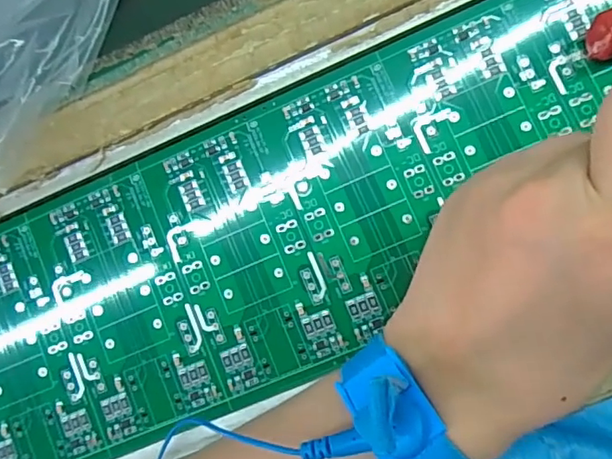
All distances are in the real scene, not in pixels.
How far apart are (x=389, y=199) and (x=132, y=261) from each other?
0.406 feet

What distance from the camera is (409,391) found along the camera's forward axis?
168 mm

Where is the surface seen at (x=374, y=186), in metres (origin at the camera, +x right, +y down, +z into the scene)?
(0.030, -0.020, 0.233)

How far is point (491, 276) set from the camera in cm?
15.4

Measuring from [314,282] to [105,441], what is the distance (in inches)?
4.90

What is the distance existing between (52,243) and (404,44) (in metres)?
0.191

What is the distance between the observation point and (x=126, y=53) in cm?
23.1

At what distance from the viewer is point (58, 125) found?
0.236 metres

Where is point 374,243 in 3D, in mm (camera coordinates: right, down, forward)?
(30, 6, 233)

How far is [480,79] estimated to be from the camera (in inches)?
8.98

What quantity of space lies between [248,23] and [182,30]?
31 millimetres

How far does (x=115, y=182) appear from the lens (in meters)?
0.245

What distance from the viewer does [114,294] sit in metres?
0.246

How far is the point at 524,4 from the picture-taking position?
226 millimetres

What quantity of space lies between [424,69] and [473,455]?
0.155 metres

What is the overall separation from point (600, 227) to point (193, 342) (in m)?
0.174

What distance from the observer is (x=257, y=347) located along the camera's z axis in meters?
0.239

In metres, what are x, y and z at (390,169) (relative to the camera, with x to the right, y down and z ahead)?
(0.037, -0.028, 0.232)
